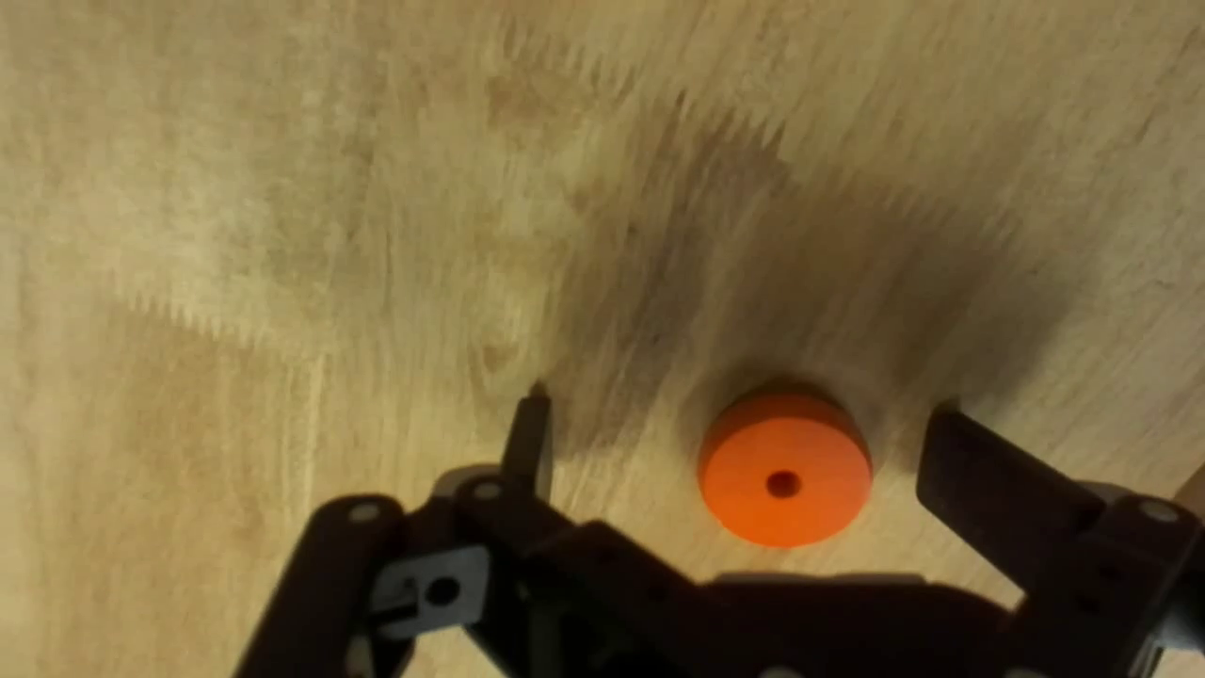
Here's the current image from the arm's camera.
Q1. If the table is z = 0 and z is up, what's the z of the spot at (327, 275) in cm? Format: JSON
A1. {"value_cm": 0.0}

